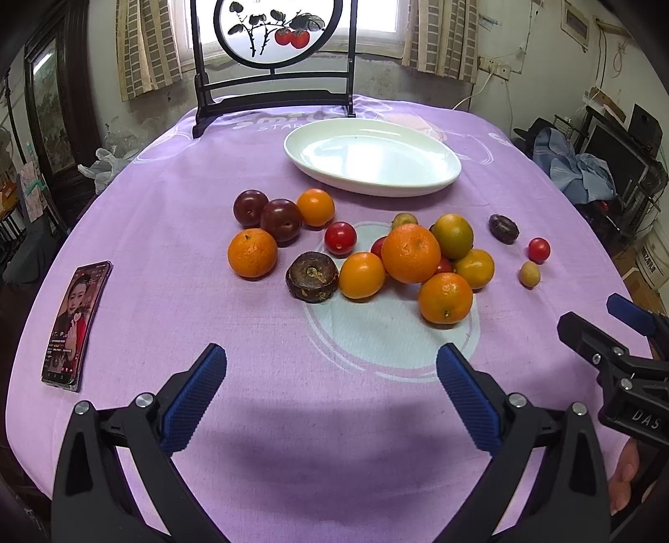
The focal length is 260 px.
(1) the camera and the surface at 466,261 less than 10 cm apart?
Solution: No
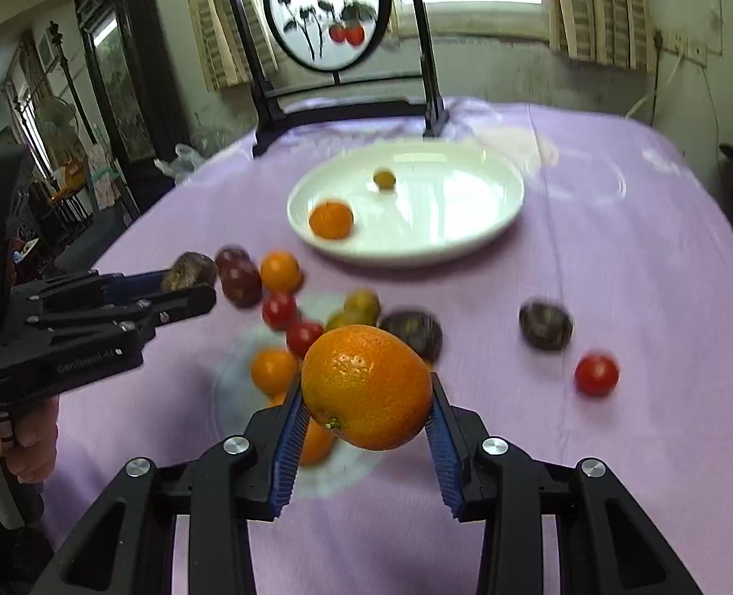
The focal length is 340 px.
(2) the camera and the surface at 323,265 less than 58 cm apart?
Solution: Yes
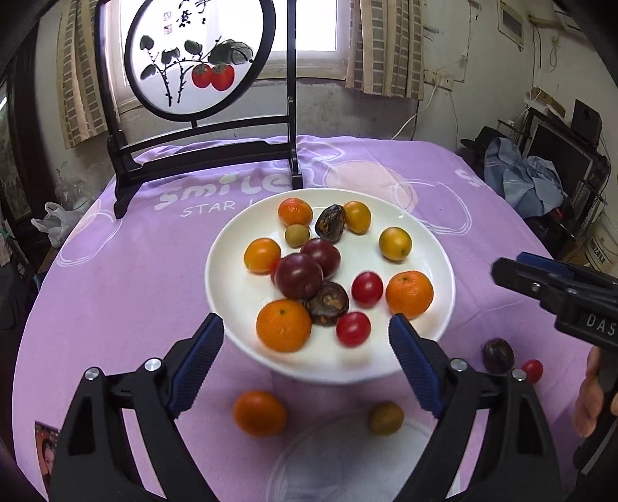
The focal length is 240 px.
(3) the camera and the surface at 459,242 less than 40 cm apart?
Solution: Yes
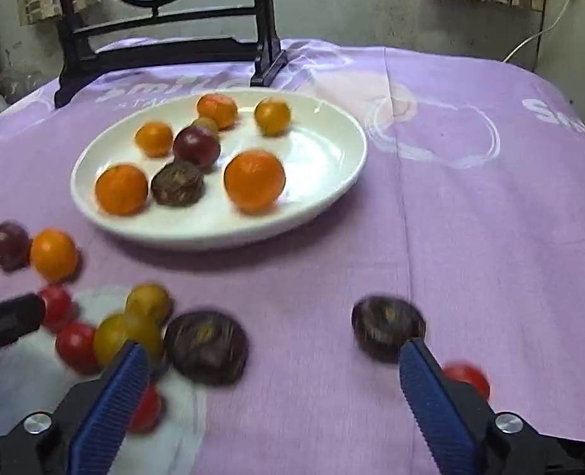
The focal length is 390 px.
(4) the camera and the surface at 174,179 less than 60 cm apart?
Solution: Yes
